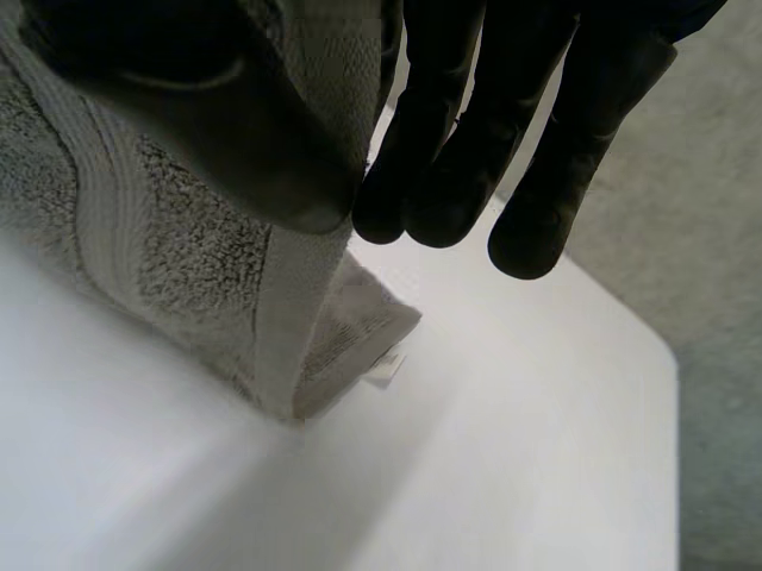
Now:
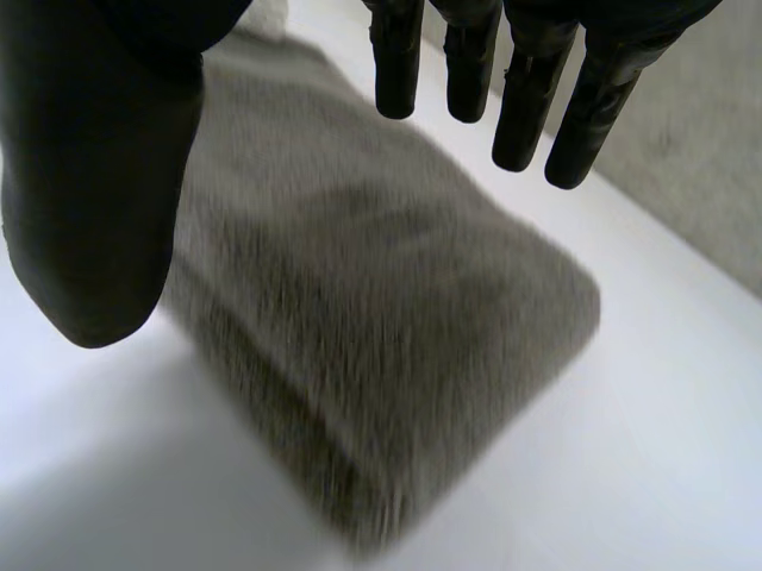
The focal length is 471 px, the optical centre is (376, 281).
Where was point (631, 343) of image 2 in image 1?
[381, 265]
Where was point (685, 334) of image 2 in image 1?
[441, 261]
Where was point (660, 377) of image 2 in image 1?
[395, 287]
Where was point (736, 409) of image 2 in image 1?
[456, 309]
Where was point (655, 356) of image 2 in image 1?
[399, 274]
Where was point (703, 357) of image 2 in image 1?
[448, 276]
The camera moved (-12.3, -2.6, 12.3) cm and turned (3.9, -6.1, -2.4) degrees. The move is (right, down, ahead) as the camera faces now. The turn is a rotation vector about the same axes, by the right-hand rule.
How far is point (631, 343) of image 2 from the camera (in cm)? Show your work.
Same point in image 1: (381, 265)
Lens distortion: small
Corrected for the turn = (381, 265) rotated by (-3.9, 6.1, 2.4) degrees = (431, 298)
Shift in x = 431 - 631 = -200 px
Pixels from centre = 431 - 376 = 55 px
Depth = (focal length * move right - pixels from centre * move ahead) / shift = (471 * (-12.3) - 55 * 12.3) / (-200) = (-5793.3 - 676.5) / (-200) = -6469.8 / (-200) = 32.3 cm
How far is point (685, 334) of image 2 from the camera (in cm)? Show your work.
Same point in image 1: (441, 261)
Lens distortion: small
Corrected for the turn = (441, 261) rotated by (-3.9, 6.1, 2.4) degrees = (493, 297)
Shift in x = 493 - 685 = -192 px
Pixels from centre = 493 - 376 = 117 px
Depth = (focal length * move right - pixels from centre * move ahead) / shift = (471 * (-12.3) - 117 * 12.3) / (-192) = (-5793.3 - 1439.1) / (-192) = -7232.4 / (-192) = 37.7 cm
